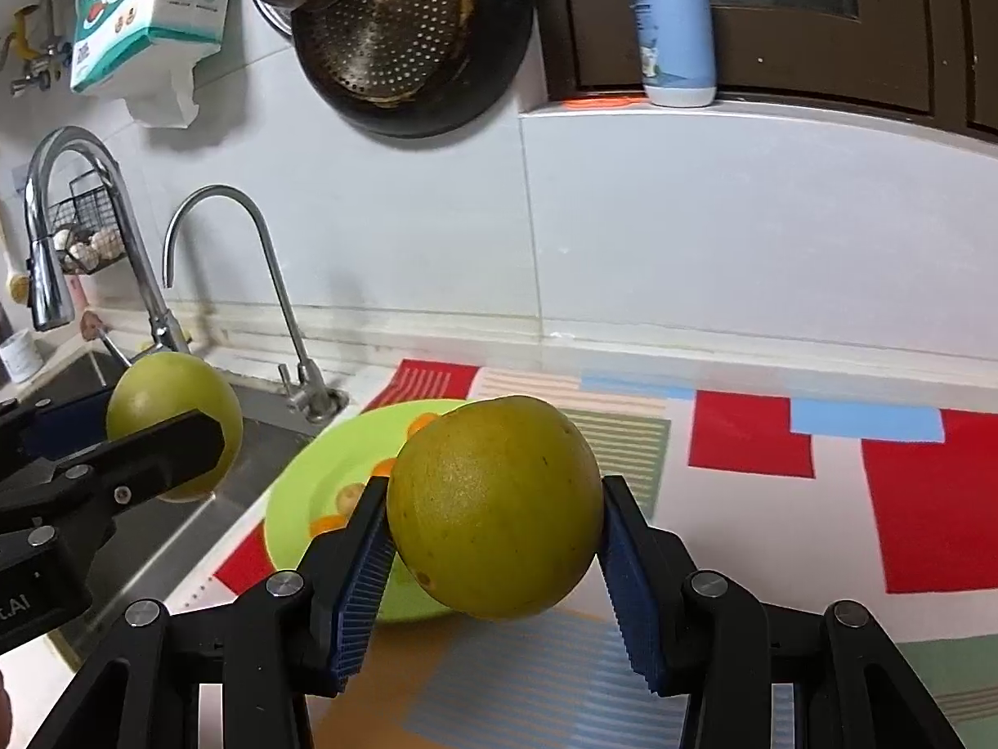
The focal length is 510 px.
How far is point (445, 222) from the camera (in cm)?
45.1
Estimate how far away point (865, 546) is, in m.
0.26
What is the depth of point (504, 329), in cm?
48.6
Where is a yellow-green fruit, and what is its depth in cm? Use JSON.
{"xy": [494, 491], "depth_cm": 9.0}
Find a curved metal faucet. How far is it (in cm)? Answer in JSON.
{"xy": [313, 396], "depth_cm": 49.2}
